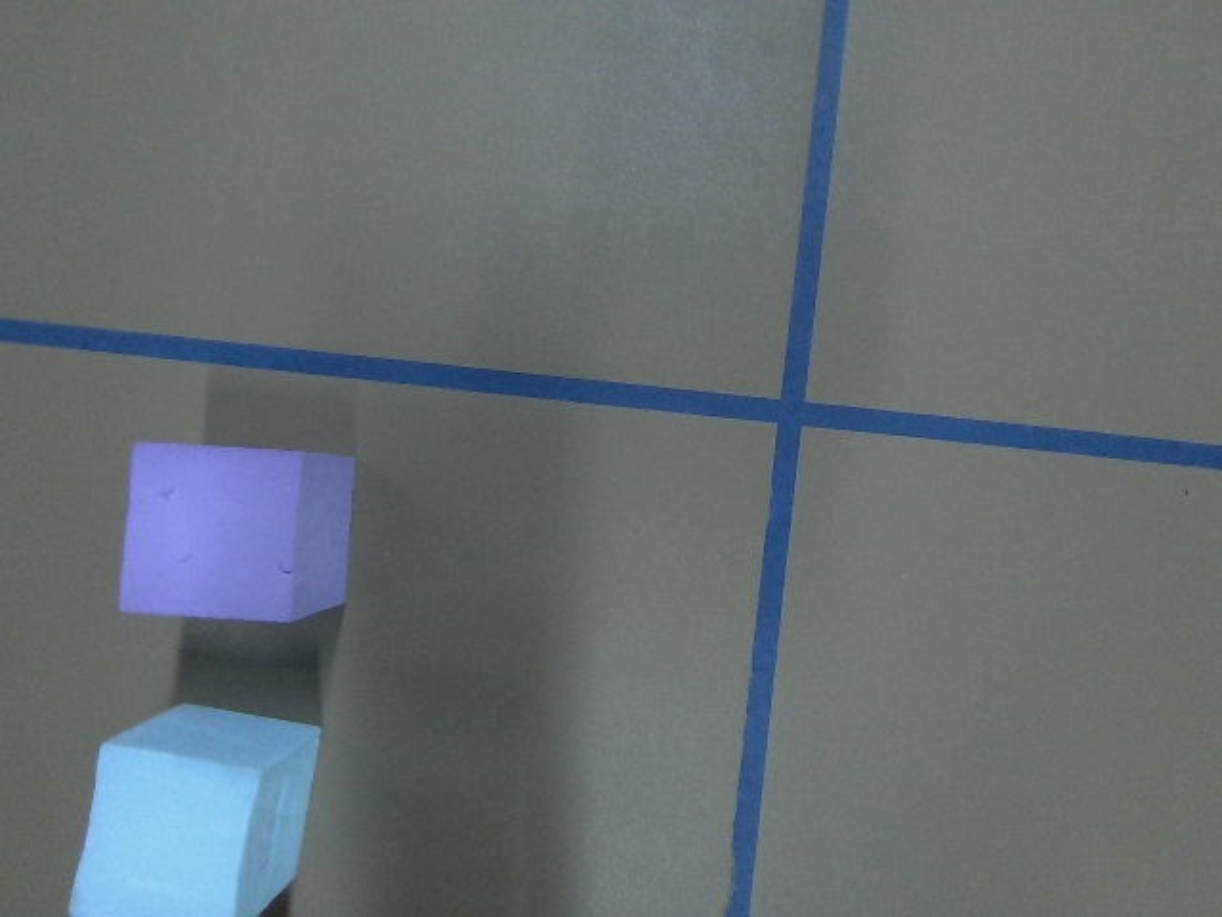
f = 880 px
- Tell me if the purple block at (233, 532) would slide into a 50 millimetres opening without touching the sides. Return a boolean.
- false
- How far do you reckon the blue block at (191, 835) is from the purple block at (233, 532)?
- 99 millimetres
